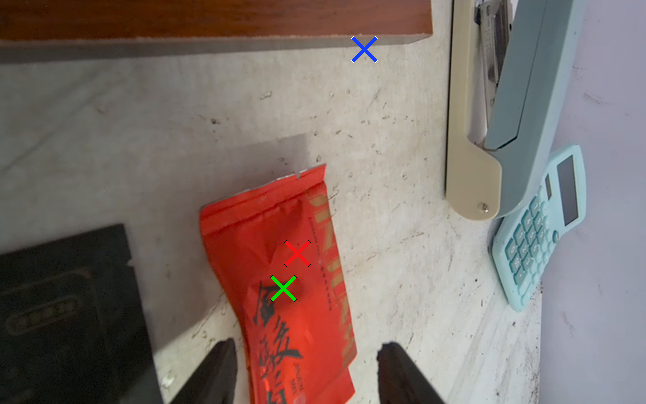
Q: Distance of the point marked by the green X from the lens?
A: roughly 4.2 inches
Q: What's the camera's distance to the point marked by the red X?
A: roughly 4.4 inches
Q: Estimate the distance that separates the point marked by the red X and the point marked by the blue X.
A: roughly 4.0 inches
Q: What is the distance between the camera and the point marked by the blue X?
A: roughly 5.8 inches
